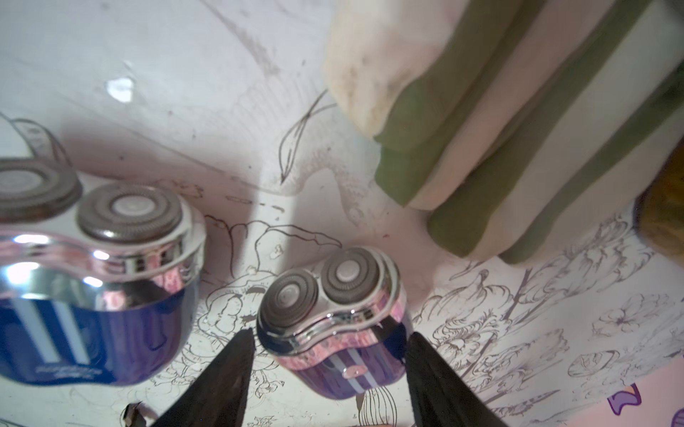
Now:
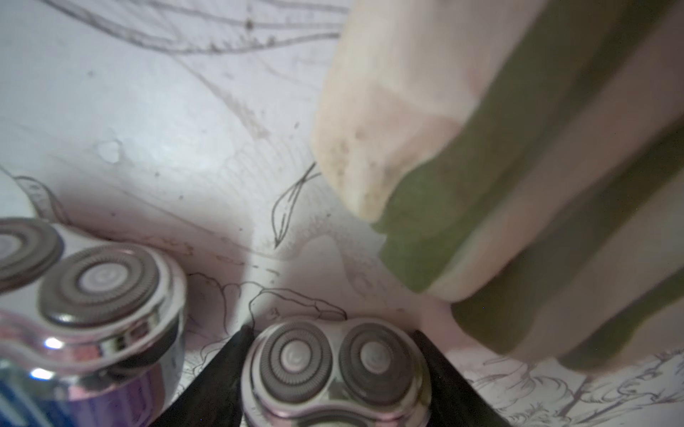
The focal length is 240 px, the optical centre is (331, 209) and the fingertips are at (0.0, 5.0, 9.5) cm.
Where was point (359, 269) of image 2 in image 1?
[353, 200]
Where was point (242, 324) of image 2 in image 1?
[248, 265]
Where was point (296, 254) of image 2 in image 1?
[300, 189]
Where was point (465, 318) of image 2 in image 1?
[437, 227]
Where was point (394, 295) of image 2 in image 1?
[382, 222]
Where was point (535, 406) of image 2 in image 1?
[487, 313]
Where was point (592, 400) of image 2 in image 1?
[526, 301]
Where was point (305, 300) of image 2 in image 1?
[306, 234]
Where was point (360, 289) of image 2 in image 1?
[354, 219]
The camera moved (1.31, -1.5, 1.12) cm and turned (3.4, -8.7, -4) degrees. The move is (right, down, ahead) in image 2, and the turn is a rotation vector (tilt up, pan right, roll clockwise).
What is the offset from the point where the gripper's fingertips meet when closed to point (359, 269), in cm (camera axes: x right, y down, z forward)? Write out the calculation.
Match in image 1: (353, 200)
Lens distortion: small, but non-square pixels can throw off triangulation
Depth ~ 7.8 cm
Right of the camera = (x - centre x) * depth / focal length = (359 - 331) * 7.8 / 240 = 0.9 cm
Down from the camera = (y - centre y) * depth / focal length = (269 - 209) * 7.8 / 240 = 1.9 cm
From the fingertips = (right, down, depth) - fingertips = (0.9, 1.9, 7.8) - (0.0, 5.0, 9.5) = (0.9, -3.1, -1.7) cm
If I closed now, would that point be between the fingertips? no
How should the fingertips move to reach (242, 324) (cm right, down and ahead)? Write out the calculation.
Match in image 1: (248, 265)
Lens distortion: small
Without the rotation = (248, 265) rotated by (-3.4, 8.7, 4) degrees = (282, 273)
Disparity in y = 273 - 324 = -51 px
Pixels from centre = 273 - 209 = 64 px
Depth = (focal length * move down - pixels from centre * move ahead) / disparity = (240 * (-1.5) - 64 * 1.12) / (-51) = (-360 - 71.68) / (-51) = -431.68 / (-51) = 8.5 cm
Right of the camera ~ -3.1 cm
Down from the camera ~ 3.8 cm
From the fingertips = (right, down, depth) - fingertips = (-3.1, 3.8, 8.5) - (0.0, 5.0, 9.5) = (-3.1, -1.2, -1.0) cm
If I closed now, would that point be between the fingertips? maybe
